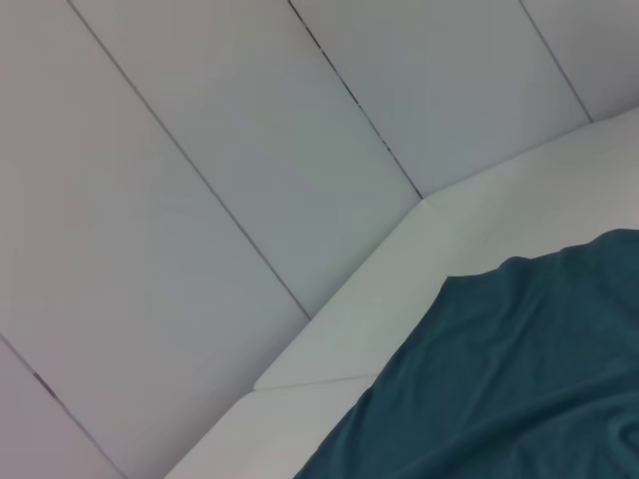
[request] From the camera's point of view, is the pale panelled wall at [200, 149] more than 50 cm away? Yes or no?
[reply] Yes.
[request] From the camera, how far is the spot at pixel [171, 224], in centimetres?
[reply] About 102.1 cm.
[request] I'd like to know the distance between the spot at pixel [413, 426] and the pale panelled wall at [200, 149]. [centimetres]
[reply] About 67.9 cm.
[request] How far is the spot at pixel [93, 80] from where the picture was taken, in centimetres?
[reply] About 97.2 cm.
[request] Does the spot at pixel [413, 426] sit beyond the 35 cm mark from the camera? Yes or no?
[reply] Yes.
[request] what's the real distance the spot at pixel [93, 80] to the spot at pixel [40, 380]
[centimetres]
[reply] About 46.9 cm.
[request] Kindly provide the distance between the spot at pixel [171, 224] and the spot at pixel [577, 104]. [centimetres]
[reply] About 69.6 cm.
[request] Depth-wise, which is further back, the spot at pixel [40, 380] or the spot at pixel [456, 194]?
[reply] The spot at pixel [456, 194].
